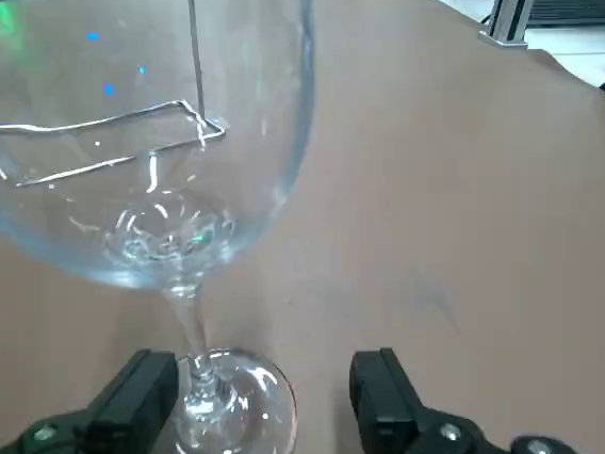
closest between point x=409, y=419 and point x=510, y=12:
Point x=409, y=419
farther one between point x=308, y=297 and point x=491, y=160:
Point x=491, y=160
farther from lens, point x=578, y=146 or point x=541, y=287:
Point x=578, y=146
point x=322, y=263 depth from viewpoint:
0.251 m
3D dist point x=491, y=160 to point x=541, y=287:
0.149 m
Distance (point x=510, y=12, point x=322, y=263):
0.585 m
